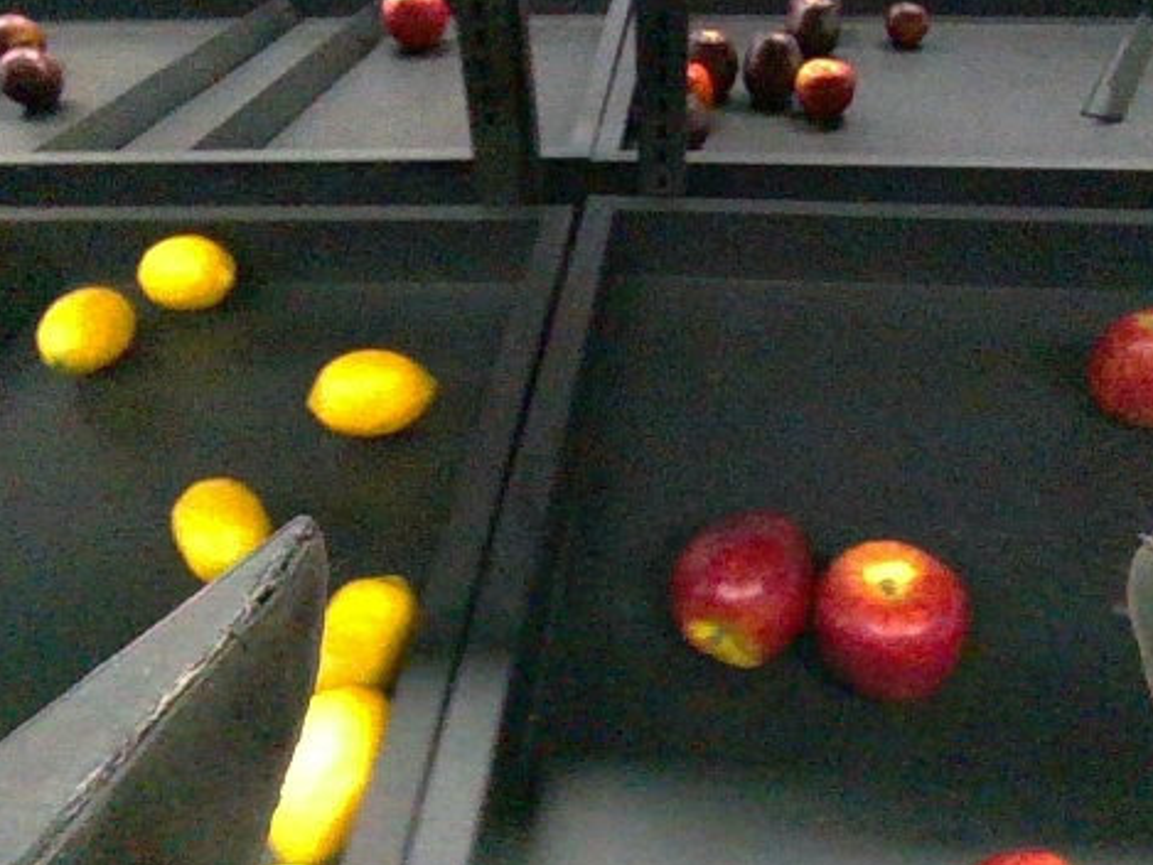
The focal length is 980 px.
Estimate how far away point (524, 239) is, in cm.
90.0
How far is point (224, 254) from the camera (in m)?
0.917
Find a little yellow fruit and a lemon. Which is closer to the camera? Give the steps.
Little yellow fruit: pixel (217, 514), depth ~ 62.3 cm
Lemon: pixel (369, 391), depth ~ 72.5 cm
Compare the depths: 62.3 < 72.5
Answer: little yellow fruit
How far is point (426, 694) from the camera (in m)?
0.467
